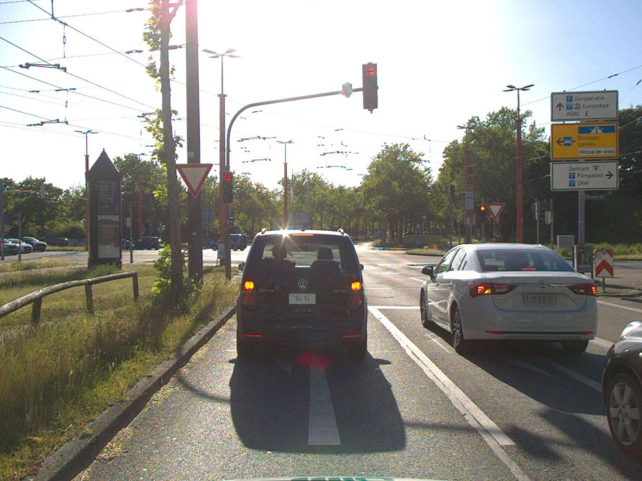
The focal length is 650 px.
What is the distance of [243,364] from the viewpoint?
26.1 ft

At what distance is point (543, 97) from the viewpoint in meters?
22.9

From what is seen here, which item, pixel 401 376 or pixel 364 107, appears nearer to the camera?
pixel 401 376

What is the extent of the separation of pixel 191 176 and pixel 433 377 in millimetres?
8759

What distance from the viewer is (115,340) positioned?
7640mm

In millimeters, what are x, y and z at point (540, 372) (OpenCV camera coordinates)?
(2558, 1468, 7603)

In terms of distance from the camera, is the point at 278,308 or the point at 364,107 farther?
the point at 364,107

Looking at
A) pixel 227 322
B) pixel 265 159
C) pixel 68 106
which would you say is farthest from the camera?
pixel 265 159

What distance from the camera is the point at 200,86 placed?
573 inches

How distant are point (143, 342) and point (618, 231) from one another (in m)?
69.1

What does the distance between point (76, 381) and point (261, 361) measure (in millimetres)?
2630

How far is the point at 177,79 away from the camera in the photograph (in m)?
12.2

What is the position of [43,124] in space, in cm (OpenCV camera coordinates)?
(-942, -376, 2181)

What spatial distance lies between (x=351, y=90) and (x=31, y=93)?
38.9 ft

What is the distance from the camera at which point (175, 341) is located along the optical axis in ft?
28.5

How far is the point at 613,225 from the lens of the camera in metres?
71.5

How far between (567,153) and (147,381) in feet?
64.5

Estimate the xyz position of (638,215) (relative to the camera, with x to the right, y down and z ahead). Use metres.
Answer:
(32.55, -2.45, 67.02)

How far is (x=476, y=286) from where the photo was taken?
8.49 meters

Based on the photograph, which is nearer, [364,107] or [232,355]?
[232,355]

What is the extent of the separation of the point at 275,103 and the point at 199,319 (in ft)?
27.2

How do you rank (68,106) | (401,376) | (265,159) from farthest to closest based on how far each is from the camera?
(265,159), (68,106), (401,376)

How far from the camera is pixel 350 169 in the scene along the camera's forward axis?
38816 mm
